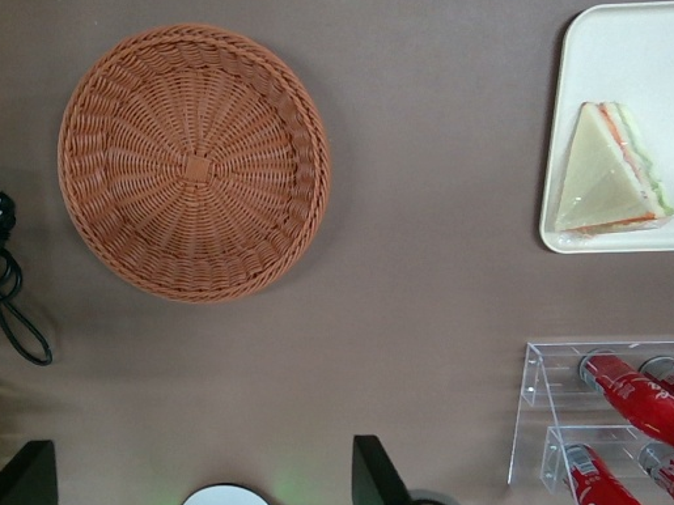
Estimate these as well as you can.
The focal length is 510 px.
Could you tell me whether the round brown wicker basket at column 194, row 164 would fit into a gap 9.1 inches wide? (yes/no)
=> no
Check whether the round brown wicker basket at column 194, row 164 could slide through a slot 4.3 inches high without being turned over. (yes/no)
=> yes
